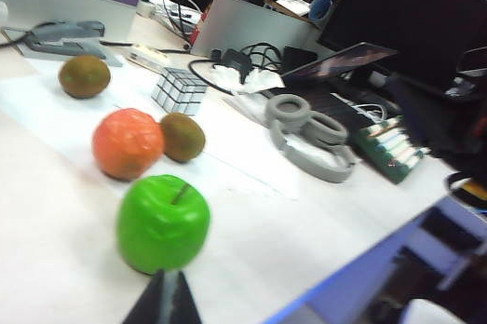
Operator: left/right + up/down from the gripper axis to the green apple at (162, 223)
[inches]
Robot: 1.2 inches to the left, then 6.4 inches down
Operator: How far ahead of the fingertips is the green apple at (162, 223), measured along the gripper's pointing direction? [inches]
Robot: 7.2 inches
